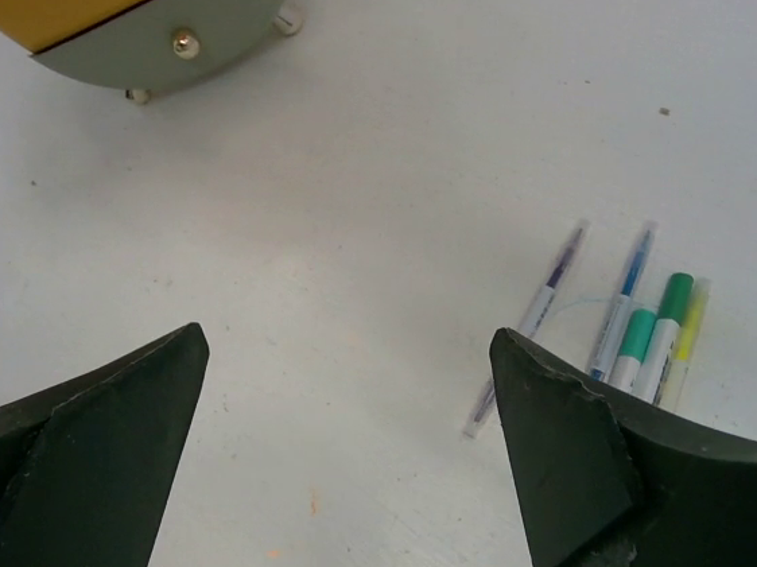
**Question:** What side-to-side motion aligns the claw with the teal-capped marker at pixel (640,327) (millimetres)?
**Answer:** It's 162 mm right.

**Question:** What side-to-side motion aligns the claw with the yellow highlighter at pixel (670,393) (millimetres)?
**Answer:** It's 171 mm right.

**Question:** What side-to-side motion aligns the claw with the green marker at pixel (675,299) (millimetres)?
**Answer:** It's 182 mm right.

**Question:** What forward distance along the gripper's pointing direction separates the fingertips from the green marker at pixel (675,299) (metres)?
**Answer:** 0.102 m ahead.

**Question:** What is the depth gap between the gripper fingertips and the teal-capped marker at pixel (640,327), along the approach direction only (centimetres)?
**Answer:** About 9.0 cm, forward only.

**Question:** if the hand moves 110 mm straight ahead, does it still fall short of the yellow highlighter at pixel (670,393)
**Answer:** No

